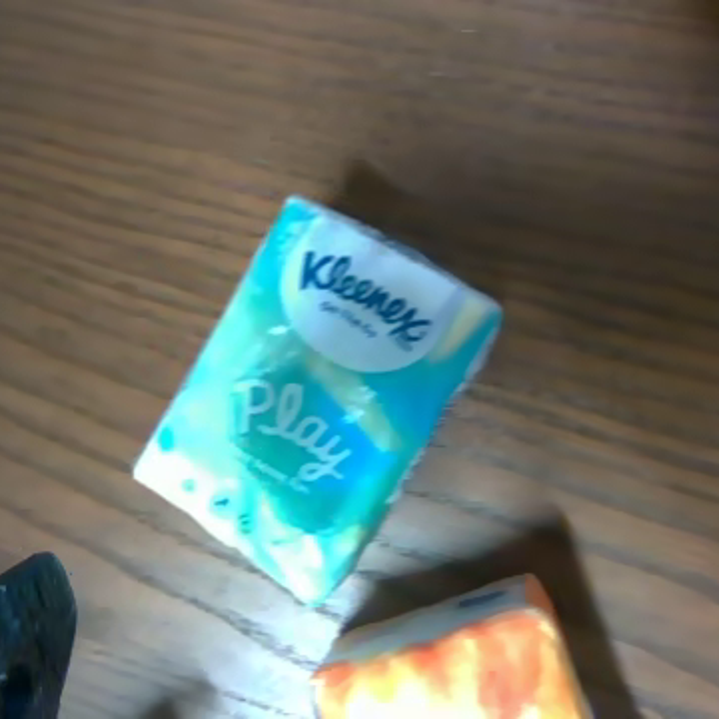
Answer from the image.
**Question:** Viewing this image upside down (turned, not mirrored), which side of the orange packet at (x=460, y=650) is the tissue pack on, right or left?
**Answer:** Right

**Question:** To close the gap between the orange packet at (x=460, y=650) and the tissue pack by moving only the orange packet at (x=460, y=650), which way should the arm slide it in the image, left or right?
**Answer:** Left

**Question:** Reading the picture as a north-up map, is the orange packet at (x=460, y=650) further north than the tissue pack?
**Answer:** No

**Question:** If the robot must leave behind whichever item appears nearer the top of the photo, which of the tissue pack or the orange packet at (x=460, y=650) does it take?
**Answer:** The orange packet

